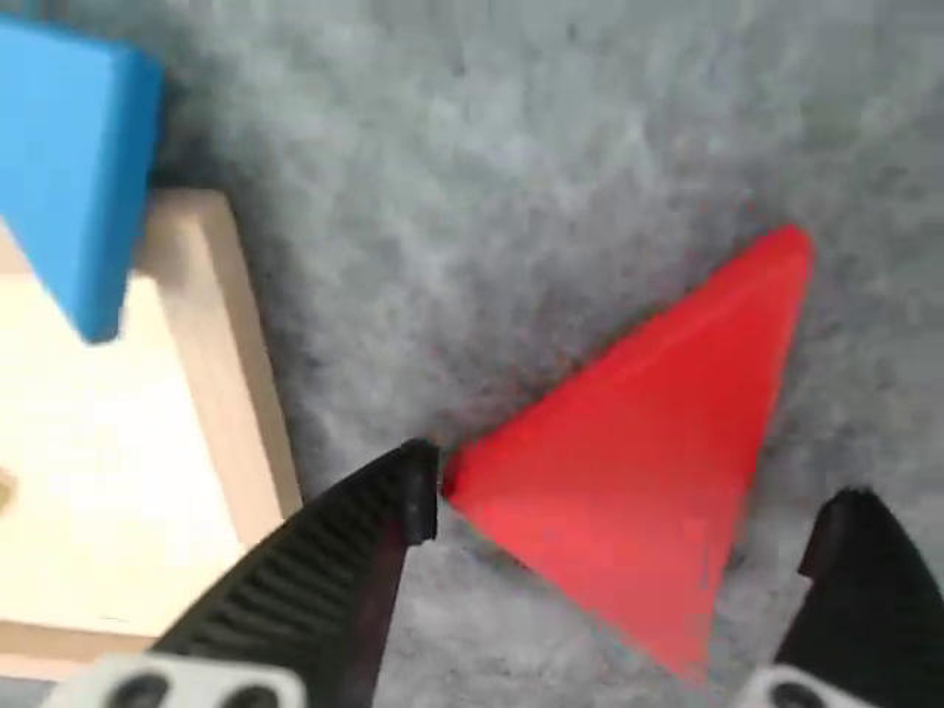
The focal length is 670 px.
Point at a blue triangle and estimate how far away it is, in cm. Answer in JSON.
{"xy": [73, 155], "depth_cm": 8.1}
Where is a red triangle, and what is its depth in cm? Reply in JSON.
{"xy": [651, 456], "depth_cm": 10.4}
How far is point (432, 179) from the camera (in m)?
0.09
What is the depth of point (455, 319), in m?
0.10
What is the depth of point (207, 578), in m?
0.15
